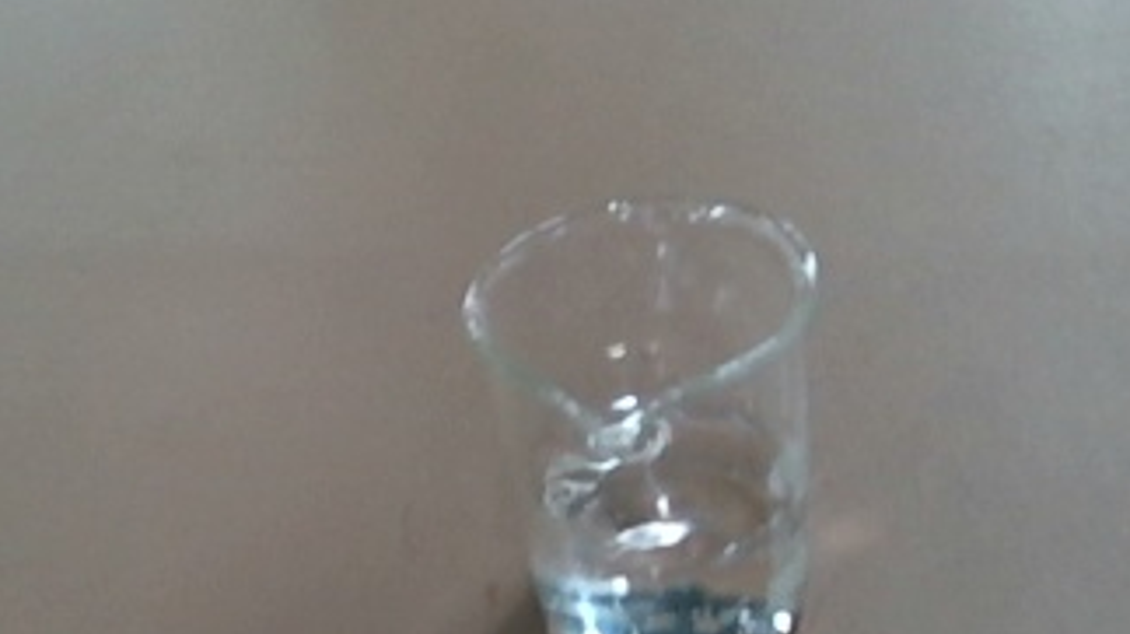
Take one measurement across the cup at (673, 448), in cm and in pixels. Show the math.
True size ≈ 5.3 cm
Edge pixels: (505, 448), (806, 448)
Apparent size = 806 - 505 = 301 px
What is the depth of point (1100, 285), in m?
0.26
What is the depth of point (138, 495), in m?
0.27
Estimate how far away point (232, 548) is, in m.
0.25
